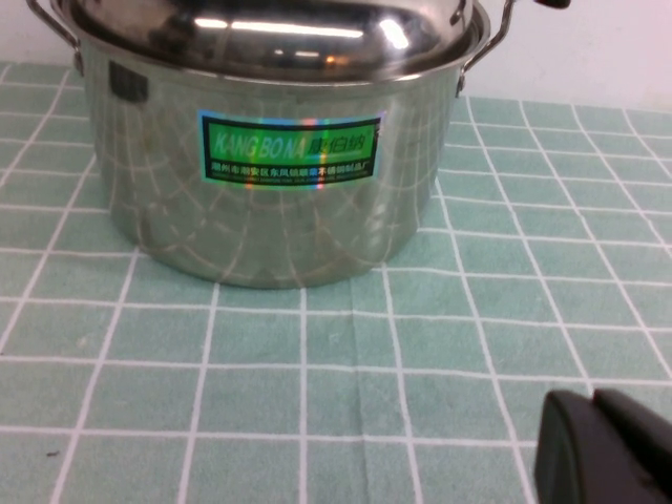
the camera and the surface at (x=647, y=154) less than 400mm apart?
no

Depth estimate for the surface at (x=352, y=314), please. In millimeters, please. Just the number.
356

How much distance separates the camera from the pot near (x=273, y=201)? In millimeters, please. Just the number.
318

